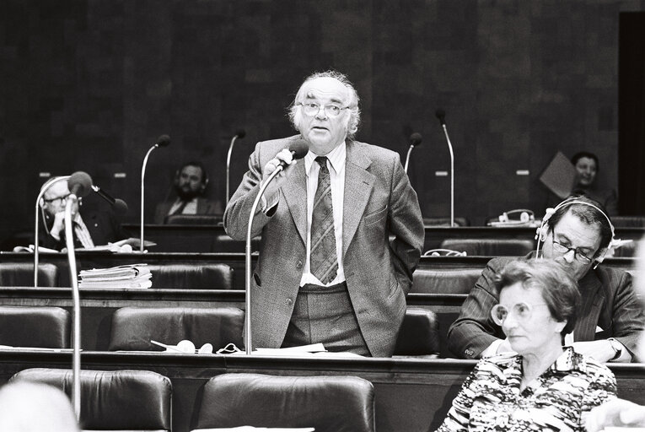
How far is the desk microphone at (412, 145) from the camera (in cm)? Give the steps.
Opposite edges: (421, 134), (404, 170)
Real size across the line of sight ≈ 27.8 cm
Size in the image = √((421 - 404)² + (170 - 134)²) = 40 px
Focal length ≈ 1940 px
Depth = focal length × real size / size in the image = 1940 × 27.8 / 40 = 1348.3 cm
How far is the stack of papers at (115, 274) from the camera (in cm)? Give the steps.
Opposite edges: (78, 276), (152, 276)
Real size across the line of sight ≈ 32.1 cm
Size in the image = 152 - 78 = 74 px
Depth = focal length × real size / size in the image = 1940 × 32.1 / 74 = 841.5 cm
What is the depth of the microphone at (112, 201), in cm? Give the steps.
Opposite edges: (94, 184), (126, 213)
Real size across the line of sight ≈ 13.9 cm
Size in the image = √((126 - 94)² + (213 - 184)²) = 43 px
Depth = focal length × real size / size in the image = 1940 × 13.9 / 43 = 627.1 cm
